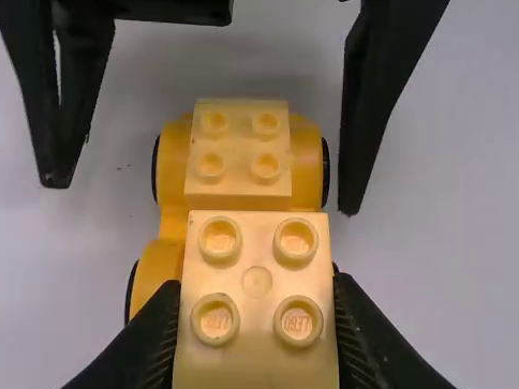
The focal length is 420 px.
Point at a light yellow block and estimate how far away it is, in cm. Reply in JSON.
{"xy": [256, 343], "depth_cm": 8.0}
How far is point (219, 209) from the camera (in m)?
0.123
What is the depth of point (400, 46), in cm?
11.6
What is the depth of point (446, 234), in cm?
15.6
